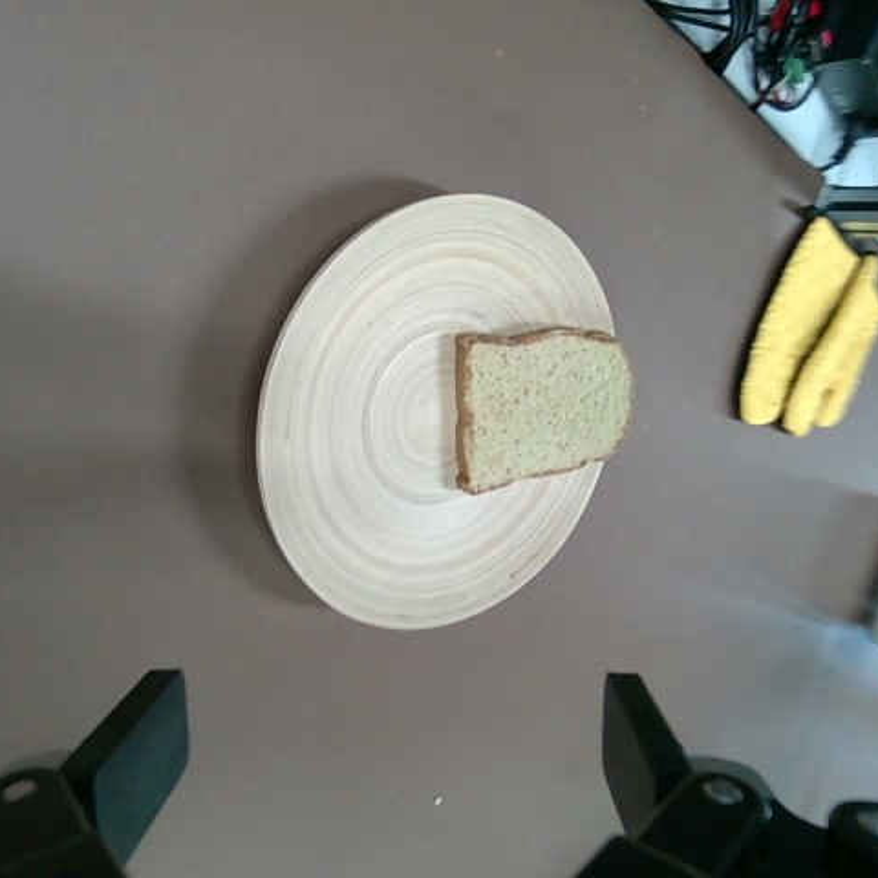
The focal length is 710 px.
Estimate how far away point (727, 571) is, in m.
0.850
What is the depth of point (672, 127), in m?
0.599
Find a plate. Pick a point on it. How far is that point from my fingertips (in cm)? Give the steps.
Where the fingertips would meet: pixel (394, 715), depth ≈ 16.4 cm
Plate: pixel (370, 439), depth ≈ 47.9 cm
Forward = object depth - fingertip depth = 47.9 - 16.4 = 31.5 cm
Right of the fingertips ≈ -3.6 cm
Down from the fingertips ≈ -6.7 cm
Straight-line distance = √(forward² + right² + down²) = √(31.5² + (-3.6)² + (-6.7)²) = 32.4 cm
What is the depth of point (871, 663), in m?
1.280
